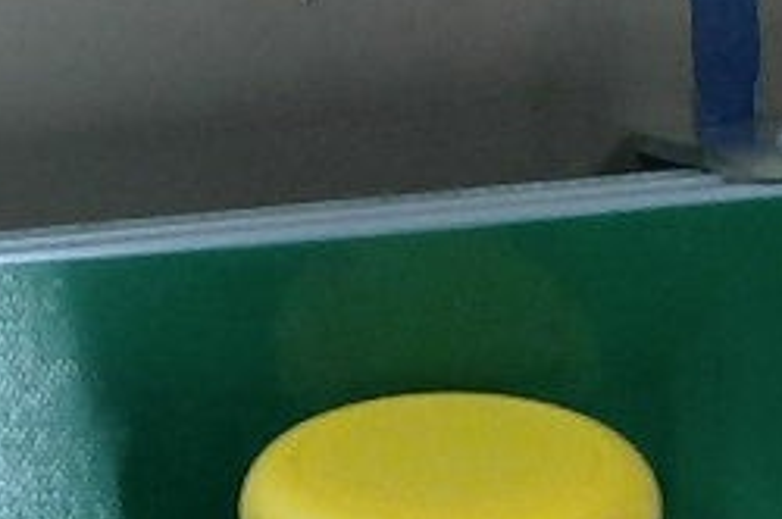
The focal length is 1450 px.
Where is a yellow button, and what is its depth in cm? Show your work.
Pixel: (408, 501)
Endpoints: (242, 504), (658, 504)
Size in the image = 658 − 242 = 416 px
Physical size ≈ 4.2 cm
Distance from the camera = focal length × physical size / size in the image = 1450 × 4.2 / 416 = 14.6 cm
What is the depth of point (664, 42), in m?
0.225
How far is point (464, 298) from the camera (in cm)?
15.9
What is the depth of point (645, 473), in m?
0.151
